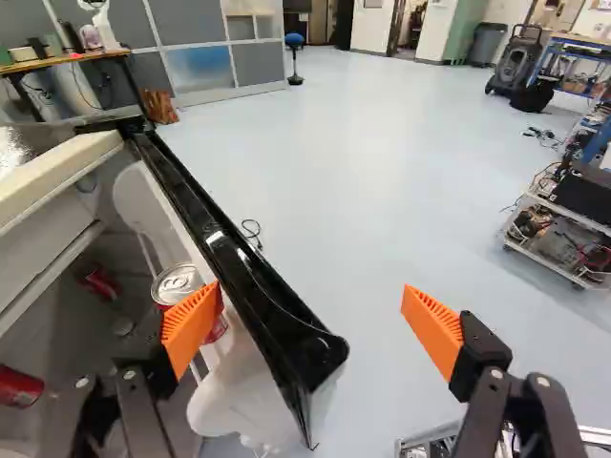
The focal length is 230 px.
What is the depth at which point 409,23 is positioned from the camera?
569.4 centimetres

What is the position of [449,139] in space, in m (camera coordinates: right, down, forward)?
(1.392, -1.023, 2.341)

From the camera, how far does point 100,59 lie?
216.7 cm

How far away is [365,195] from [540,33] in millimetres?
4000

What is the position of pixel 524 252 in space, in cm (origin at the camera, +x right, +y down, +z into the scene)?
(109.4, 7.2, 117.0)

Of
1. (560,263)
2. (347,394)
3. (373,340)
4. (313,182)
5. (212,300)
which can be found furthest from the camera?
(313,182)

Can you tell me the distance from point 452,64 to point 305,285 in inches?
287.81

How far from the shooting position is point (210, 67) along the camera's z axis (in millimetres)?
2963

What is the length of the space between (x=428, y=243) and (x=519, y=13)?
700.8 cm

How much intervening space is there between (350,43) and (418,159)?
669.9 cm

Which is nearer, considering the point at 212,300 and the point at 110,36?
the point at 212,300

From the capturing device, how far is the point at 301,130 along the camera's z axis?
8.102ft

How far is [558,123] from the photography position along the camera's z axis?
2.815 m

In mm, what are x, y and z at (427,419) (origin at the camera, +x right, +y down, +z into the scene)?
(357, 574, 712)

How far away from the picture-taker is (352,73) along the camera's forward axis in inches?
182.42

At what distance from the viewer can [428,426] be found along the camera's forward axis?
702mm

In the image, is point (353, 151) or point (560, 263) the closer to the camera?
point (560, 263)

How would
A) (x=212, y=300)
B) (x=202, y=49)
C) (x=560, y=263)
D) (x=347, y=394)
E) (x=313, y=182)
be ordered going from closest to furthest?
(x=212, y=300)
(x=347, y=394)
(x=560, y=263)
(x=313, y=182)
(x=202, y=49)

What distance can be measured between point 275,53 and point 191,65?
1253 mm

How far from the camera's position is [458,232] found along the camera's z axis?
136.7cm

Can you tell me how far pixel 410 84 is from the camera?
4030 mm

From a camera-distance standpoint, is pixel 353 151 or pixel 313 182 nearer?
pixel 313 182

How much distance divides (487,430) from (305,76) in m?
5.397
